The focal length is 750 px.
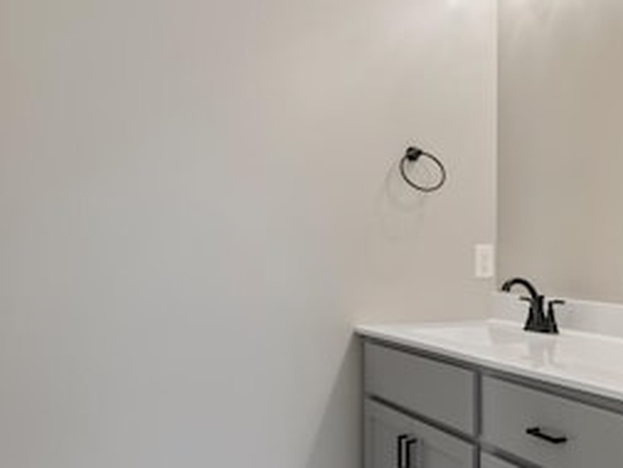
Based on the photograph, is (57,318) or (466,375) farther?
(57,318)

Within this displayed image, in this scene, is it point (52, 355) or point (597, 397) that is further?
point (52, 355)

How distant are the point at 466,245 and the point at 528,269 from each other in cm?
26

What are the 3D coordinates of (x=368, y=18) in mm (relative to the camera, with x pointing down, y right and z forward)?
(-732, 208, 2618)

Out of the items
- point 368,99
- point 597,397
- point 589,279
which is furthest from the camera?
point 368,99

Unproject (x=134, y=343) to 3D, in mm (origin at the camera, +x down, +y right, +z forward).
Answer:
(330, -504, 2377)

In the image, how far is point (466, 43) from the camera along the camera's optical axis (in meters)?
2.72

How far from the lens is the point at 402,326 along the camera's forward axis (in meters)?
2.57

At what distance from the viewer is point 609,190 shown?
2.13 m

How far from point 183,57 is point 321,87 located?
0.43 m

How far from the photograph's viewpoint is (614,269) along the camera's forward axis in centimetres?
210

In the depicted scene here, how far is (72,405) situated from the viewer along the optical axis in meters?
2.32

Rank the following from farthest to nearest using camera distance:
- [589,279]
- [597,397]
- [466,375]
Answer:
[589,279] → [466,375] → [597,397]

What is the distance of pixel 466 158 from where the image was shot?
2.71 metres

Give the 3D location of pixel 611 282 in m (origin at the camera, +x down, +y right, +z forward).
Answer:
(0.14, 0.89, 2.11)

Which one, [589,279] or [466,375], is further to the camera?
[589,279]

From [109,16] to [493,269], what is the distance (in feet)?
4.90

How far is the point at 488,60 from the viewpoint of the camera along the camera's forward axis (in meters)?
2.74

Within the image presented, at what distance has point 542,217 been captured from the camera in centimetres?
247

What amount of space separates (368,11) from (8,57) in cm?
109

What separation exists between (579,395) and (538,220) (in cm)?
119

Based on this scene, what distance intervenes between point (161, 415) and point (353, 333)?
65cm

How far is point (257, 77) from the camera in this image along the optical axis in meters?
2.50
